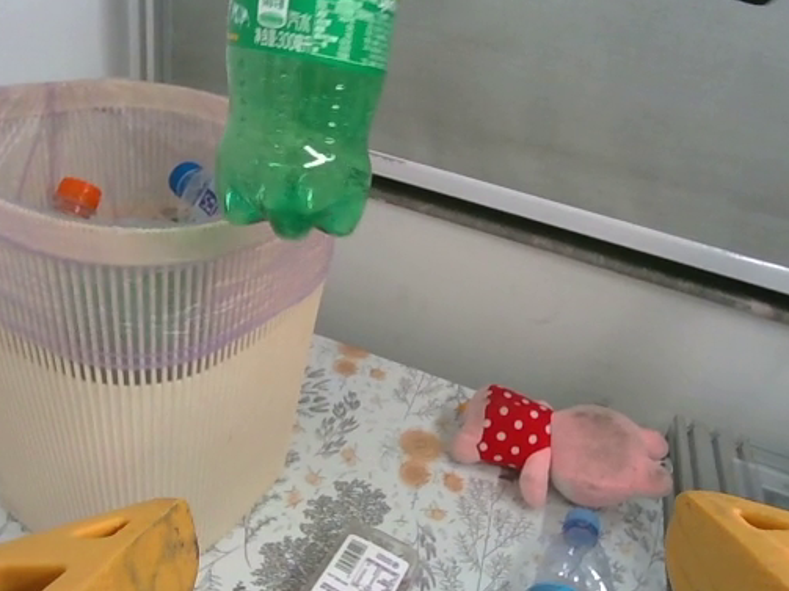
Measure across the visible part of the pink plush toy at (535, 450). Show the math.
True size ≈ 20.3 cm
Edge pixels: (457, 434), (671, 478)
Size in the image = √((671 − 457)² + (478 − 434)²) = 218 px
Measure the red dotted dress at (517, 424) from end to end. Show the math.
True size ≈ 7.1 cm
Edge pixels: (509, 468), (523, 397)
Size in the image = √((523 − 509)² + (468 − 397)²) = 72 px
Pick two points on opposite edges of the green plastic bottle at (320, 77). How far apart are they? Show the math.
True size ≈ 5.7 cm
Edge pixels: (228, 70), (382, 83)
Size in the image = √((382 − 228)² + (83 − 70)²) = 155 px
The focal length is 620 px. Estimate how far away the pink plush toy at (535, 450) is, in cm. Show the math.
Distance from the camera = focal length × true size ÷ size in the image = 620 × 20.3 ÷ 218 = 57.7 cm
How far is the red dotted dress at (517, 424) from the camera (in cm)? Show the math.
Distance from the camera = focal length × true size ÷ size in the image = 620 × 7.1 ÷ 72 = 61.1 cm
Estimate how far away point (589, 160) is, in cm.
69.9
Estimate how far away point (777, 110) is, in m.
0.624
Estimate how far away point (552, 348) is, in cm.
83.6
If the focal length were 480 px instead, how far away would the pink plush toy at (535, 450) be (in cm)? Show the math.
Distance from the camera = focal length × true size ÷ size in the image = 480 × 20.3 ÷ 218 = 44.7 cm
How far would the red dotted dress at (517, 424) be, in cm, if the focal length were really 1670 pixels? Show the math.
Distance from the camera = focal length × true size ÷ size in the image = 1670 × 7.1 ÷ 72 = 164.7 cm
